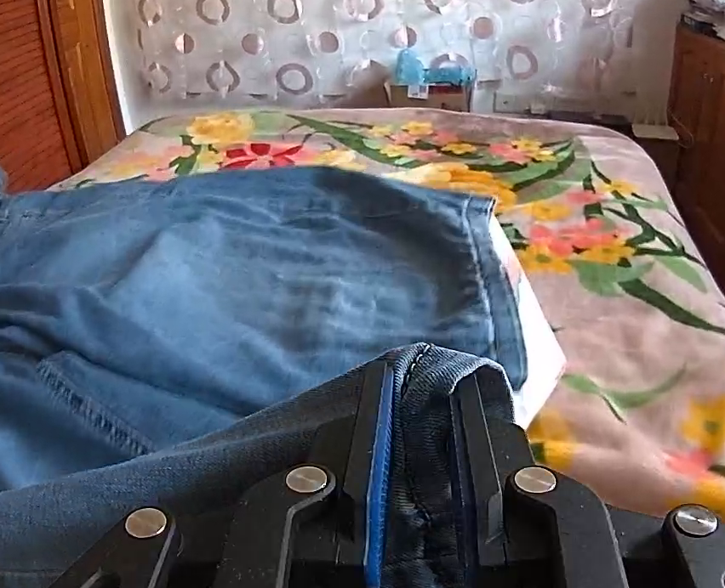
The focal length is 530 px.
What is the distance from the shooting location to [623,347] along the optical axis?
23.51 inches

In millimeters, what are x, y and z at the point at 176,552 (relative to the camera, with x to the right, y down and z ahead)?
(-28, 38, 69)

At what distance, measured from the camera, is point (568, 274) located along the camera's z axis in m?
0.733

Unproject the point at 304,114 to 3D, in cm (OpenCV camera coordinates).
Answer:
(-16.1, -47.4, 135.5)

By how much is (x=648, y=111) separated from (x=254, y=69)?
5.016ft

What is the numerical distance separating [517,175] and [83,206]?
0.844m

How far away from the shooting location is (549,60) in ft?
5.507

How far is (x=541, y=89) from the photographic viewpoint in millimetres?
1744

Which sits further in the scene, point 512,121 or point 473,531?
point 512,121

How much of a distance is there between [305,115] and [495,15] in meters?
0.847

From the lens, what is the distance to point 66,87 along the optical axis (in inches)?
47.10

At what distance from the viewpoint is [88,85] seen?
1.863 m

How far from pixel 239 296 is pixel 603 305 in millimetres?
526

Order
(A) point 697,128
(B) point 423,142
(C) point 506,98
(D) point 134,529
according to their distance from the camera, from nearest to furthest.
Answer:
(D) point 134,529 < (B) point 423,142 < (A) point 697,128 < (C) point 506,98

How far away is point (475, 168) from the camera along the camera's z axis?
3.436 ft

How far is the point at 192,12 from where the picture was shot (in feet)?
5.968

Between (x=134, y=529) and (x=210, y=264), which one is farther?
(x=210, y=264)

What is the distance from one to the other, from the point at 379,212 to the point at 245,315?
5.47 inches

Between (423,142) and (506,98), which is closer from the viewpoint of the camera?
(423,142)

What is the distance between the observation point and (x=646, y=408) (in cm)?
50.9

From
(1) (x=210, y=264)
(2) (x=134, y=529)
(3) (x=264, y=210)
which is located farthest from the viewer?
(3) (x=264, y=210)

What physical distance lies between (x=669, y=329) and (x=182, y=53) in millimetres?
2030

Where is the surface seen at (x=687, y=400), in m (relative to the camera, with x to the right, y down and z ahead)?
(0.355, 0.126, 0.503)
